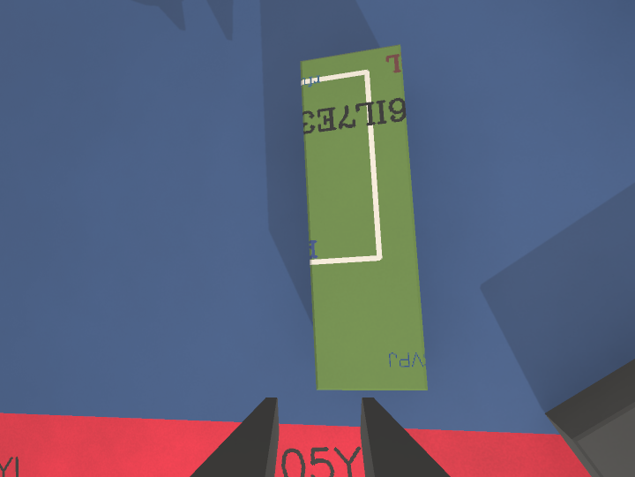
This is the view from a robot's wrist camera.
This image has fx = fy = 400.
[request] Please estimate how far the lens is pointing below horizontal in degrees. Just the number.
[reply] 77
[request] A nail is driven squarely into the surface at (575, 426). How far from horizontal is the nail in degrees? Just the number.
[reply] 0
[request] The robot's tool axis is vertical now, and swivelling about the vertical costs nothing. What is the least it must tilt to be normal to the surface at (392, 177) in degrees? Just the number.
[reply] 0
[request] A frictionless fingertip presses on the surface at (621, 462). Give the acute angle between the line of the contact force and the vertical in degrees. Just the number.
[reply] 0
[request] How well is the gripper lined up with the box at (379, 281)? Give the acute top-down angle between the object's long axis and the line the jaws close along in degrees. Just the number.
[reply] 87
